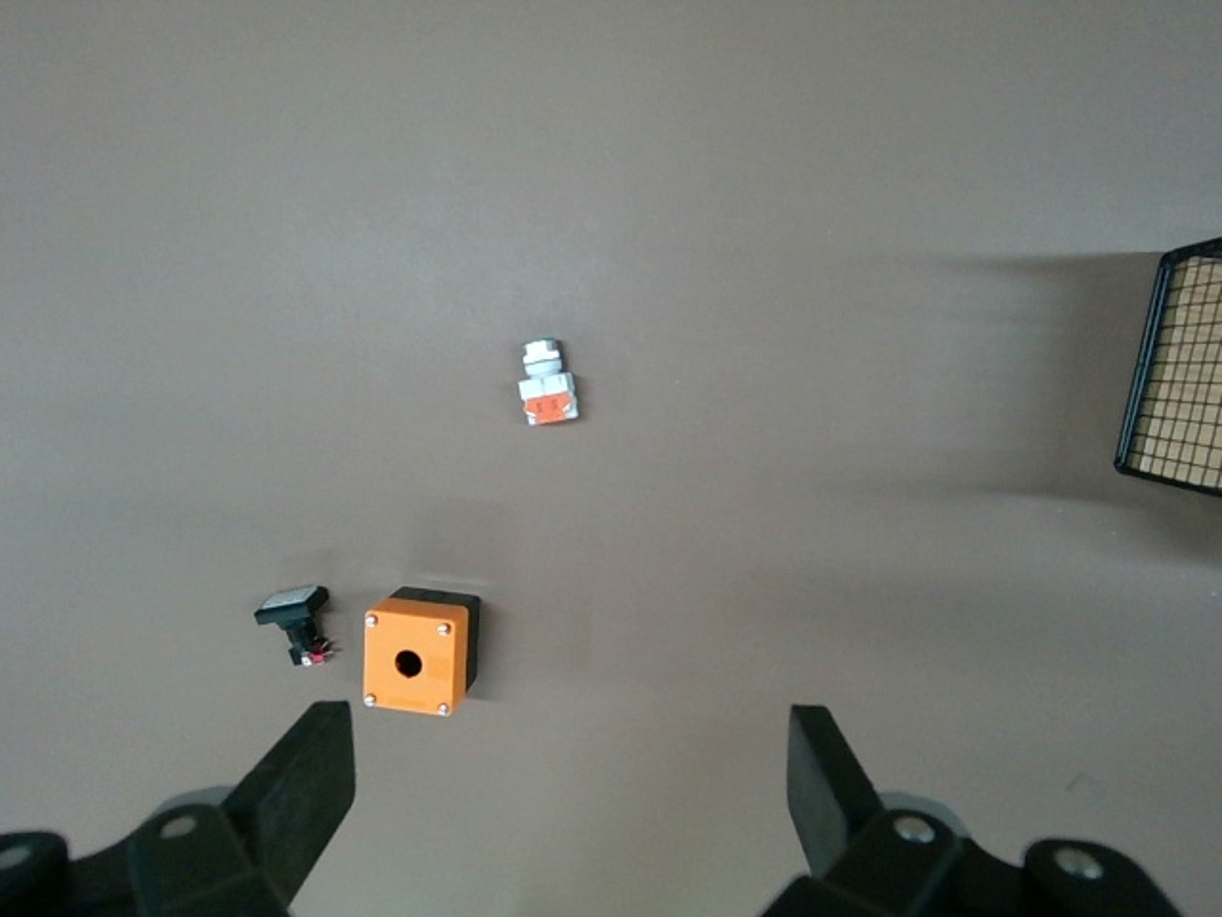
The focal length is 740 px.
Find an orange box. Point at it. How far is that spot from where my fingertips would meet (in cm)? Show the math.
Where the fingertips would meet: at (570, 746), depth ≈ 16.4 cm
Orange box: at (422, 631), depth ≈ 55.5 cm
Forward = object depth − fingertip depth = 55.5 − 16.4 = 39.1 cm
Right of the fingertips ≈ -13.5 cm
Down from the fingertips ≈ 6.1 cm
Total distance = √(forward² + right² + down²) = √(39.1² + (-13.5)² + 6.1²) = 41.8 cm
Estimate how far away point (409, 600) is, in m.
0.588
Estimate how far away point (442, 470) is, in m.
0.602
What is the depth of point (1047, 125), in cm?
51.1
